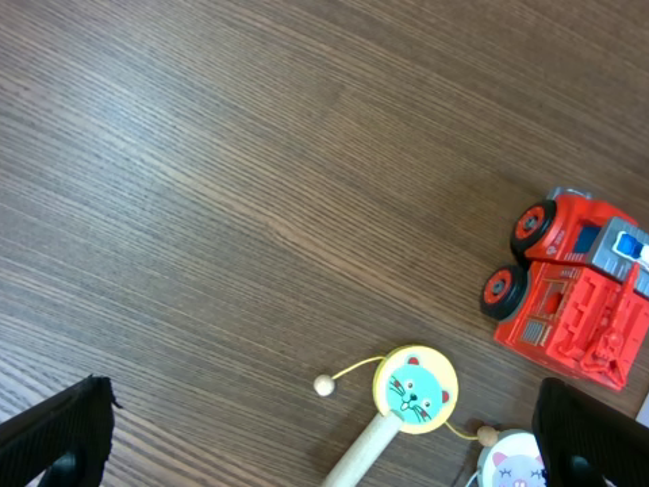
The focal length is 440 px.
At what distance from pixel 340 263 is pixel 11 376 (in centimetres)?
18.8

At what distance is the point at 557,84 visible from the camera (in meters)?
0.280

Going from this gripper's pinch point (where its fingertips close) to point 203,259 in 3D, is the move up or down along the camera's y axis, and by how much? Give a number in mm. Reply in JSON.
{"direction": "up", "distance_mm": 25}

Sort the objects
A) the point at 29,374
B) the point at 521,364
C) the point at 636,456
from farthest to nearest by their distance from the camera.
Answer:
the point at 521,364 > the point at 29,374 > the point at 636,456

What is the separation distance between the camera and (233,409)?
0.247 metres

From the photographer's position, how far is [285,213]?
0.837ft

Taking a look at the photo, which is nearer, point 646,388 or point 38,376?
point 38,376

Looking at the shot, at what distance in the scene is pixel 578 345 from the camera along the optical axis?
204 millimetres

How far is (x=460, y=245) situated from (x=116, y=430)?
223 mm

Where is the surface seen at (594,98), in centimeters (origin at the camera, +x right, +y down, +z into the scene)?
(17.6, -9.5, 28.3)

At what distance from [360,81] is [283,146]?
2.43 inches

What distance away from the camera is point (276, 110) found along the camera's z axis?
0.257 meters

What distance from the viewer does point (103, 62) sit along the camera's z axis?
0.806 feet

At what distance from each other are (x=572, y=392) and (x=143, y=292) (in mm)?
218

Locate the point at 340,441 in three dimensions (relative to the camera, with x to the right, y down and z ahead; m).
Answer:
(0.009, 0.115, 0.254)

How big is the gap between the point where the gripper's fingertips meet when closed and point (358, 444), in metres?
0.169

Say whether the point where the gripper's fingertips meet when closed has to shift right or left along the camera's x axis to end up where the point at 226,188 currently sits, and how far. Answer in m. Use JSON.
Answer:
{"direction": "left", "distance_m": 0.055}

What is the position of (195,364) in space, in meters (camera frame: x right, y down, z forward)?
(-0.072, 0.068, 0.246)

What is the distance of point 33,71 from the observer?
241 millimetres

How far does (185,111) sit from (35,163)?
0.281ft

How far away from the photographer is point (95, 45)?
245 millimetres

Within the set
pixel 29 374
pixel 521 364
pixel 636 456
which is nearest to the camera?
pixel 636 456

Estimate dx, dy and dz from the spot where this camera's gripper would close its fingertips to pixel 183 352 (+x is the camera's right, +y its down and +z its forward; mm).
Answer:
(-78, 27, 150)

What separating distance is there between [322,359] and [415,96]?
6.58 inches

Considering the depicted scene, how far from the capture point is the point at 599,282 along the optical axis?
205 mm

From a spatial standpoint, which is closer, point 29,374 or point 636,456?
point 636,456

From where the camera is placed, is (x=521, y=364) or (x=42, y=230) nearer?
(x=42, y=230)
